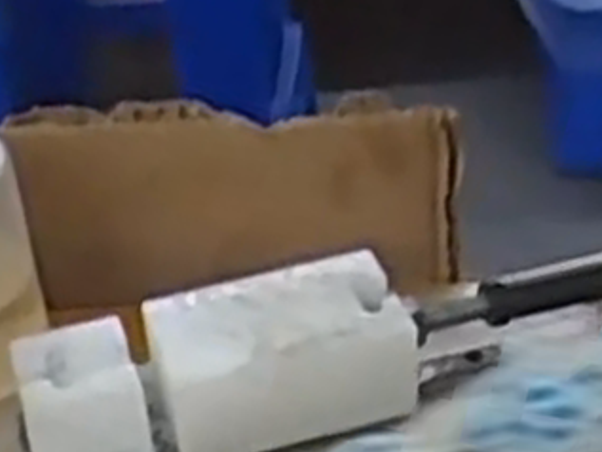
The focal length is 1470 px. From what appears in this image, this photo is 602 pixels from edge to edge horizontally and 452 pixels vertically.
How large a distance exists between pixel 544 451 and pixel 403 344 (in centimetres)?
12.0

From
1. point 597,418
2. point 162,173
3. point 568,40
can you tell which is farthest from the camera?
point 568,40

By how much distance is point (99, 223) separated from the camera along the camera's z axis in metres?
0.505

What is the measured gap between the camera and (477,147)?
1753mm

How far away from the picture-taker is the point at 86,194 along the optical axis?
50.4 cm

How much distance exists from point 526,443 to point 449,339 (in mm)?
152

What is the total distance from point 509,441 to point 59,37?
154.8 cm

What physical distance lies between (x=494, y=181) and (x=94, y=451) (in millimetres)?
1385

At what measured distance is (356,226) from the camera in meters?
0.506

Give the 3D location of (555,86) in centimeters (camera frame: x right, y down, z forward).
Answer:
(28.4, -15.6, 165.8)

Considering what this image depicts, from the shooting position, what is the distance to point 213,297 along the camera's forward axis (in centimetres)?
42.4

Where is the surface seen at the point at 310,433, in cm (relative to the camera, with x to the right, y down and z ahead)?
(0.3, 5.9, 41.4)

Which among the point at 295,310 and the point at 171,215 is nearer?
the point at 295,310

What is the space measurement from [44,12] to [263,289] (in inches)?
53.94

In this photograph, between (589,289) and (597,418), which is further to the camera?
(589,289)

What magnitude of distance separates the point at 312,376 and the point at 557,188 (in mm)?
1380

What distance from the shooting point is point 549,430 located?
300 mm

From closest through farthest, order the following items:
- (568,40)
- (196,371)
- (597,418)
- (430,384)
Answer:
(597,418) < (196,371) < (430,384) < (568,40)

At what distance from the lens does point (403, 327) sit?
16.30 inches

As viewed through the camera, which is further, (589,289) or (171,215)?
(171,215)

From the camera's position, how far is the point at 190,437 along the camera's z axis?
406mm

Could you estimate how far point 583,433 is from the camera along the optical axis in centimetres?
29.9

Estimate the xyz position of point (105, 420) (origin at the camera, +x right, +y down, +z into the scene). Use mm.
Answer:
(-53, 53, 398)
